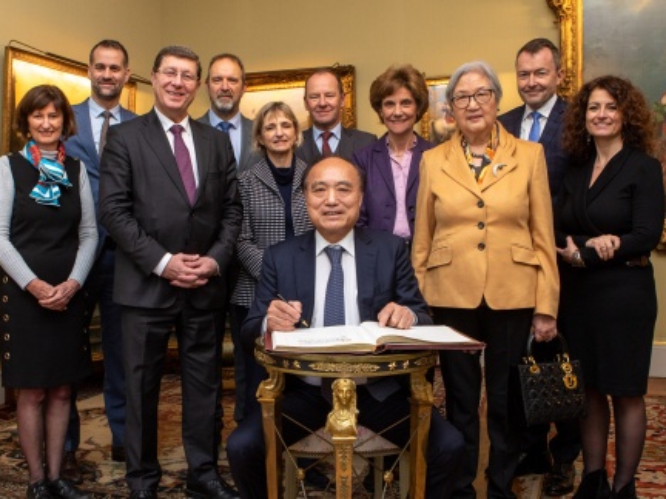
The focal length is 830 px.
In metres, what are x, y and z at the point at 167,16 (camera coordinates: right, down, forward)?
(-1.66, -2.34, 8.25)

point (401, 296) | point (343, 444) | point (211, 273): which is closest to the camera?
point (343, 444)

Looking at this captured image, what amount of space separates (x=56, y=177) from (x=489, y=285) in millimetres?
1968

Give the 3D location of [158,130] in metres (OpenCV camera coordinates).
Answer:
(-0.80, -0.54, 3.75)

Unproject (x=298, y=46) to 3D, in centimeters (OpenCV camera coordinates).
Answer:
(-33, -192, 787)

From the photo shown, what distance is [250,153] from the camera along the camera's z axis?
14.5 ft

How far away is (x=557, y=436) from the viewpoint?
4381 millimetres

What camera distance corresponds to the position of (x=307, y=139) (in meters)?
4.72

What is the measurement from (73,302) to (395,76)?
1.87 meters

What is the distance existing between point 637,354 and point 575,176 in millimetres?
812

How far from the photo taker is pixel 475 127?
3.50m

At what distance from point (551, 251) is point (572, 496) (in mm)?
1269

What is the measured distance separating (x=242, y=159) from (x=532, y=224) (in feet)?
6.16

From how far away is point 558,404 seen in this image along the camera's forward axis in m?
3.31

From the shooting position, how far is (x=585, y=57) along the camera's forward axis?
7.18m

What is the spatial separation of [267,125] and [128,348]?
4.02 feet

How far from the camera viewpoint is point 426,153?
142 inches

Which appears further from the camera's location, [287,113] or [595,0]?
[595,0]

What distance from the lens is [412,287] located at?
125 inches

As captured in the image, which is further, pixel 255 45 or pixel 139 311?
pixel 255 45

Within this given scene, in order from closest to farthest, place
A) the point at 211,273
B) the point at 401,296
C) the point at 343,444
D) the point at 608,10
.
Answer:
the point at 343,444, the point at 401,296, the point at 211,273, the point at 608,10

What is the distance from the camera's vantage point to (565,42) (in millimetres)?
7198

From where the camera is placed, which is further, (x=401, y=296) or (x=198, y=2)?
(x=198, y=2)
